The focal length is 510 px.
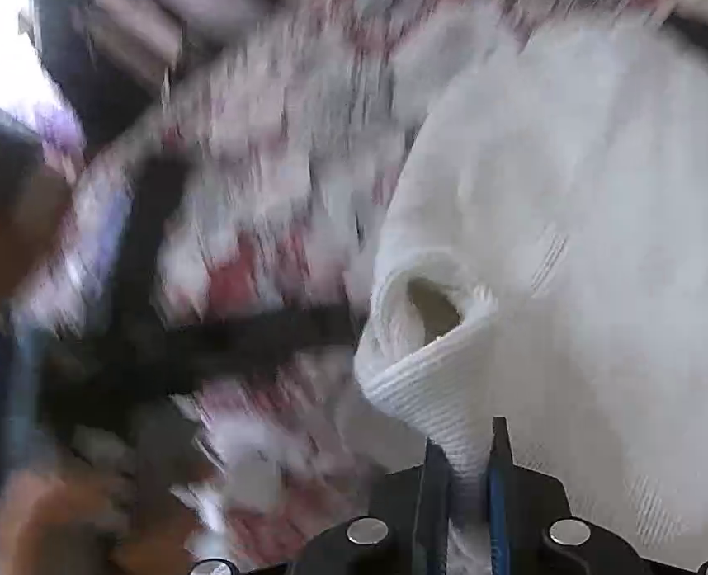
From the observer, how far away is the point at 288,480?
0.269 m

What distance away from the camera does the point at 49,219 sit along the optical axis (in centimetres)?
70.2

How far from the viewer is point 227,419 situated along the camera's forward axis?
1.051 feet

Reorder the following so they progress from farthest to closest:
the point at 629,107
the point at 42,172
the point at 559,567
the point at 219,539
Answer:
1. the point at 42,172
2. the point at 219,539
3. the point at 629,107
4. the point at 559,567

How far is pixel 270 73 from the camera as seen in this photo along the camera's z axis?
0.450 m

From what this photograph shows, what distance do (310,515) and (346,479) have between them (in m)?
0.029

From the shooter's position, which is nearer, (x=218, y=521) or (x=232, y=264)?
(x=218, y=521)

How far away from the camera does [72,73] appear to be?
1.072 m

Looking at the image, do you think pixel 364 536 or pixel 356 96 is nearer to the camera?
pixel 364 536

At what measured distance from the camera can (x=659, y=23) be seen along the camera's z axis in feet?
0.687

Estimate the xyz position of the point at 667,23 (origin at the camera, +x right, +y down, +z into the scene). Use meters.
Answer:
(0.159, -0.146, 0.205)

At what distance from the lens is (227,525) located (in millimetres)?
265

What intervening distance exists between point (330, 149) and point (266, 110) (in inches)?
4.46

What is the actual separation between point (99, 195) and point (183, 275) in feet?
1.097

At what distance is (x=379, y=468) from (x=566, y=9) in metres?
0.288

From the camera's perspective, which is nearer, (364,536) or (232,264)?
(364,536)

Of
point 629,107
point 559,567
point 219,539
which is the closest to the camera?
point 559,567

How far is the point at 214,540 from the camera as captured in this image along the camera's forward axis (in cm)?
26.5

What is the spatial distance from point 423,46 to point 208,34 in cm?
93.7

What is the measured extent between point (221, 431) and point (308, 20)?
368 millimetres

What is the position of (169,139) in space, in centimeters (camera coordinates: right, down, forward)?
(-22.1, -17.0, 54.8)

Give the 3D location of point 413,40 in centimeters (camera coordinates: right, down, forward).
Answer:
(3.7, -18.1, 33.8)

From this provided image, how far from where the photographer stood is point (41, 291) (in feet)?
2.087
